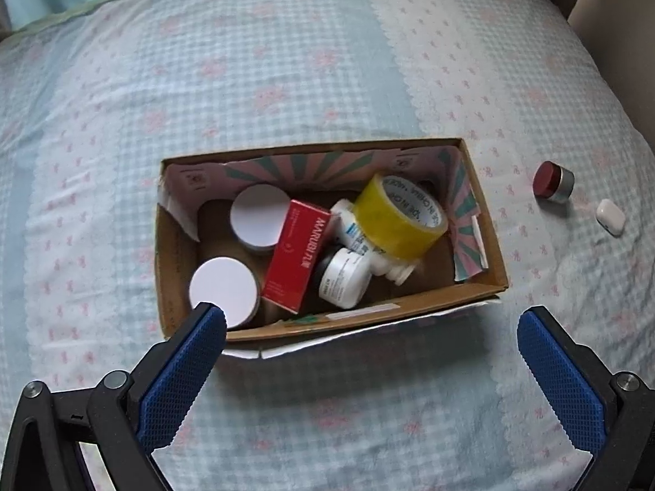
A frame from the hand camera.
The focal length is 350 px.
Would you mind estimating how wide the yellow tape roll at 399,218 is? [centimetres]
Around 8.7 cm across.
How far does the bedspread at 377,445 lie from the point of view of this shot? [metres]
0.307 m.
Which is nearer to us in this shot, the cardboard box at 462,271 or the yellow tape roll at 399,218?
It looks like the yellow tape roll is nearer.
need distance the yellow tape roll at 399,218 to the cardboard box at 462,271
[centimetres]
That's roughly 10.8 cm.
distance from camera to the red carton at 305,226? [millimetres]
Somewhere near 315 mm.
